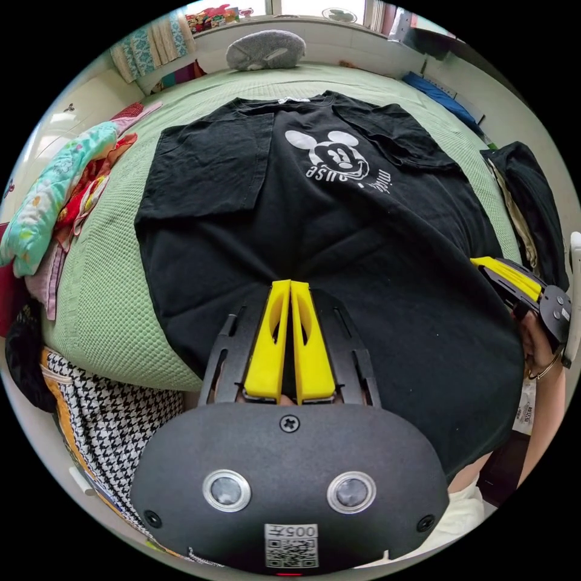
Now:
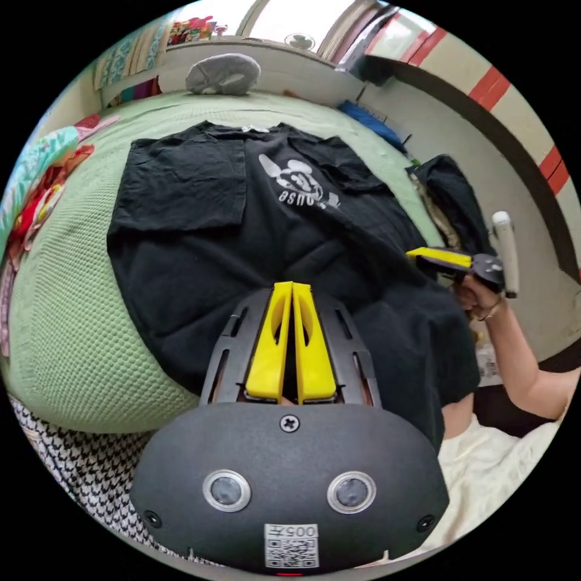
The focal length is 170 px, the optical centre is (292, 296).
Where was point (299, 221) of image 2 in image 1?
[330, 205]
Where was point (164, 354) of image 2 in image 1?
[168, 332]
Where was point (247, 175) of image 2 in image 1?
[271, 152]
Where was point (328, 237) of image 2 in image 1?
[363, 225]
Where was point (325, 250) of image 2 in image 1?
[355, 244]
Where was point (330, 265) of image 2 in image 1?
[357, 263]
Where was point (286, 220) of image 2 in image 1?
[310, 204]
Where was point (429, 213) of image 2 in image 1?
[507, 211]
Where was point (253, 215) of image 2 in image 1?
[272, 197]
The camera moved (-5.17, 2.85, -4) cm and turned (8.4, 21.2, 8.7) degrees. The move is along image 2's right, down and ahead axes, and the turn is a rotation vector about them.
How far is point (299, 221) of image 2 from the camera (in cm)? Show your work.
In image 1: (330, 205)
Lens distortion: too large to triangulate
Estimated depth ≈ 22.5 cm
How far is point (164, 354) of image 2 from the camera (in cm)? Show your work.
In image 1: (168, 332)
Lens distortion: too large to triangulate
Estimated depth ≈ 13.1 cm
